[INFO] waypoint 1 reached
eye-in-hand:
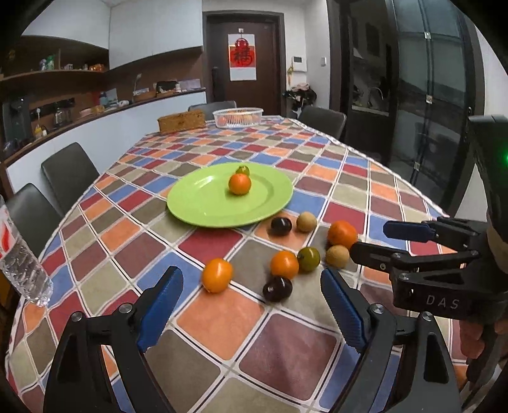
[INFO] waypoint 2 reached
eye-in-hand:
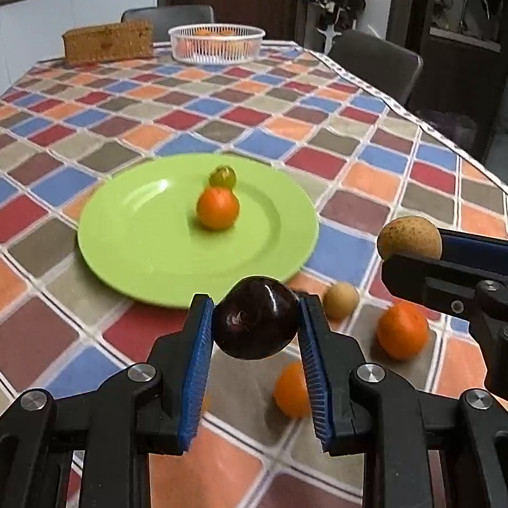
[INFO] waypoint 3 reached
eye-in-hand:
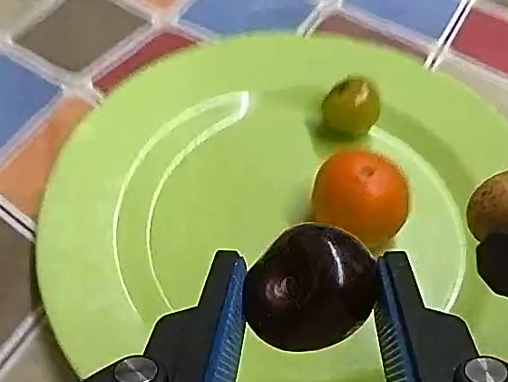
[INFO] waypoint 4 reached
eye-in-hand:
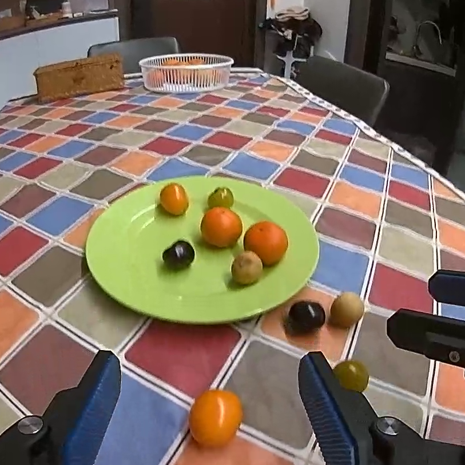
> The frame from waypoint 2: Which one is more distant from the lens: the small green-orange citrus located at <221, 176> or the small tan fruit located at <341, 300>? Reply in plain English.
The small green-orange citrus lies farther out.
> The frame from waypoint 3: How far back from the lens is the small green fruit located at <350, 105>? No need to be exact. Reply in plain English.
Roughly 10 in.
